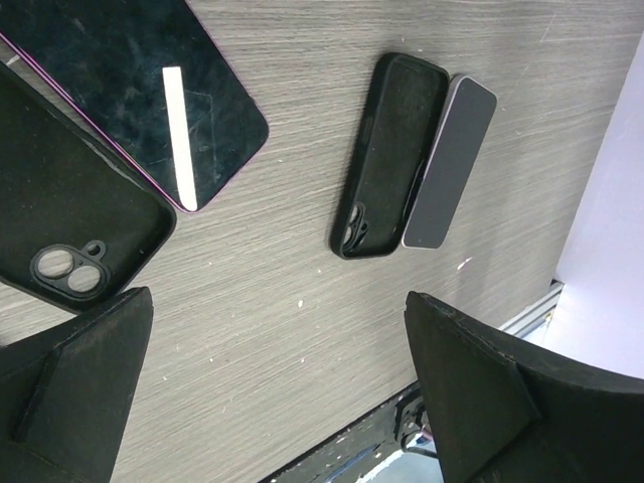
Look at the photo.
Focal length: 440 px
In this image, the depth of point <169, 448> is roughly 312 mm.
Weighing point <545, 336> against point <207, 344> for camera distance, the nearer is point <207, 344>.
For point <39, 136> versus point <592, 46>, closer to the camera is point <39, 136>.
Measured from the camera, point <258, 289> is 307 mm away.
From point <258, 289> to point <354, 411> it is 237 mm.
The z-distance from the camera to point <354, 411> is 472 mm.
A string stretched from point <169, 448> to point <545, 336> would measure 737 mm.
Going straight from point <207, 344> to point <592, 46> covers 506 mm.
